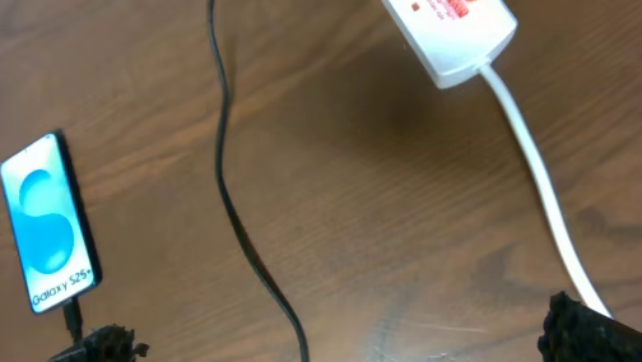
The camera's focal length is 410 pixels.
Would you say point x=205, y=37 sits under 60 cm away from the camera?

yep

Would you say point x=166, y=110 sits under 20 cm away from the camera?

nope

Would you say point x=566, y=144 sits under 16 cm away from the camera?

nope

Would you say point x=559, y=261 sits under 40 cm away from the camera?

yep

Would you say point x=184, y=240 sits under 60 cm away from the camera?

yep

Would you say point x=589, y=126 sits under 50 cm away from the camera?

yep

